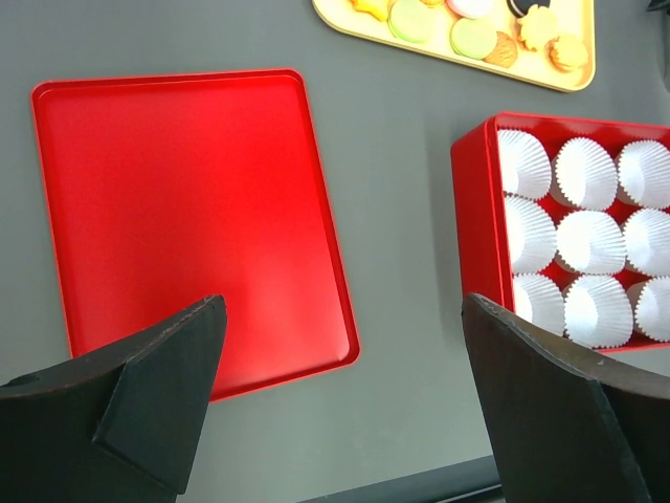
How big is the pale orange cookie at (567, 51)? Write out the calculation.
True size ≈ 3.8 cm
Edge pixels: (560, 36), (576, 69)
Size in the image = sqrt((576 - 560)^2 + (69 - 36)^2) = 37 px
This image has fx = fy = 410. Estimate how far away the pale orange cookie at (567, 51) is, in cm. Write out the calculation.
Depth = focal length * true size / size in the image = 410 * 3.8 / 37 = 42.1 cm
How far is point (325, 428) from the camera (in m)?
0.316
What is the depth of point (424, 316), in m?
0.351
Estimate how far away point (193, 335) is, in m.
0.118
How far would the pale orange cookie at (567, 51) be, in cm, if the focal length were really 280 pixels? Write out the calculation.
Depth = focal length * true size / size in the image = 280 * 3.8 / 37 = 28.8 cm
